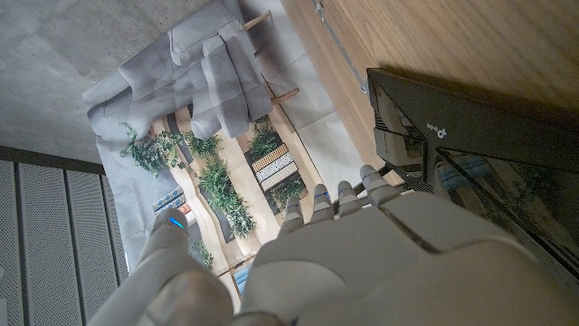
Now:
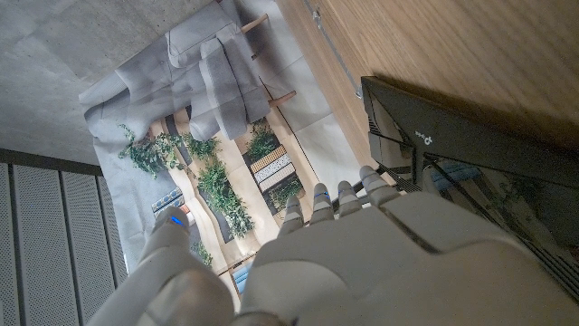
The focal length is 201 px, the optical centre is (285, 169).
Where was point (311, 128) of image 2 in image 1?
[314, 126]
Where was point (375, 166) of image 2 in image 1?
[381, 164]
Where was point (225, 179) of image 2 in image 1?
[226, 178]
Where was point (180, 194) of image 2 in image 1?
[181, 193]
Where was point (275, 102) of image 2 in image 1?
[278, 100]
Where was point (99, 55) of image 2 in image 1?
[103, 54]
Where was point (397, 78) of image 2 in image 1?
[406, 68]
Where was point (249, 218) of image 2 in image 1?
[250, 218]
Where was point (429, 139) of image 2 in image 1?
[442, 132]
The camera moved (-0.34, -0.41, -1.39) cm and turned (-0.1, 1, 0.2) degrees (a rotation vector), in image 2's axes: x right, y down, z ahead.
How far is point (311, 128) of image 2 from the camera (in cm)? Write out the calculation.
Match in image 1: (314, 126)
Lens distortion: small
Corrected for the turn = (314, 126) rotated by (0.1, -1, -0.2) degrees = (310, 126)
Disparity in y = 126 - 128 = -2 px, too small to triangulate
Depth by eye ≈ 65.0 cm
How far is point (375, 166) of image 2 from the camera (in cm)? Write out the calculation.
Match in image 1: (381, 164)
Lens distortion: small
Corrected for the turn = (381, 164) rotated by (0.1, -1, -0.2) degrees = (377, 163)
Disparity in y = 163 - 166 = -3 px, too small to triangulate
Depth by eye ≈ 44.5 cm
